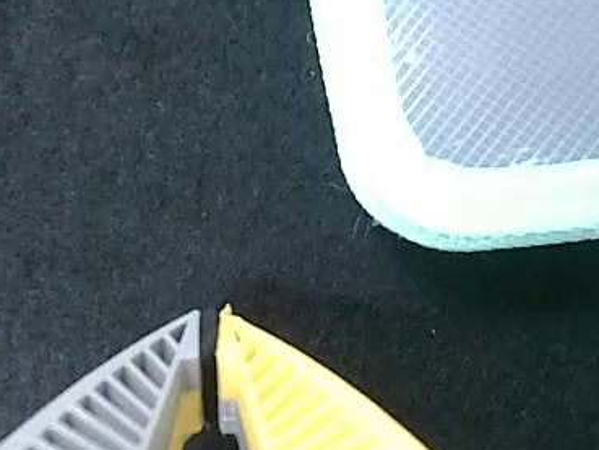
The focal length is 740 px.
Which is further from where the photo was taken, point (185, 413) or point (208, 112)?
point (208, 112)

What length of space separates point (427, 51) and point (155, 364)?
85 millimetres

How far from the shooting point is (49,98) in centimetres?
14.5

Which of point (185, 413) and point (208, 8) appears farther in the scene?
point (208, 8)

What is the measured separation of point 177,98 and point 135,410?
68 mm

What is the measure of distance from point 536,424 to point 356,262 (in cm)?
4.6

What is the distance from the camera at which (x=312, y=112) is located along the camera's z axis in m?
0.15

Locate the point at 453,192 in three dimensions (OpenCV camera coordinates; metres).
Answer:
(0.027, -0.006, 0.133)

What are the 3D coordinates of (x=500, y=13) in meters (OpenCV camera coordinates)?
(0.041, -0.044, 0.156)

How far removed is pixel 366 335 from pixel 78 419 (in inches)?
2.53

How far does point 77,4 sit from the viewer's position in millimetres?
147

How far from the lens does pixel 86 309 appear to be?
0.470 feet

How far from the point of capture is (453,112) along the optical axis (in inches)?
6.04

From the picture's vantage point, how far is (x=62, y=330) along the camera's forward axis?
0.14 metres

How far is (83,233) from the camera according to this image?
0.14m

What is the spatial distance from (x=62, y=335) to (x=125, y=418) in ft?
0.16

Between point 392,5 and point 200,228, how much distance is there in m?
0.06

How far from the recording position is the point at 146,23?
0.485ft

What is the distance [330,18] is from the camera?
13.8 cm

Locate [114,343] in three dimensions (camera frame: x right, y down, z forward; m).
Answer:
(-0.036, 0.023, 0.143)
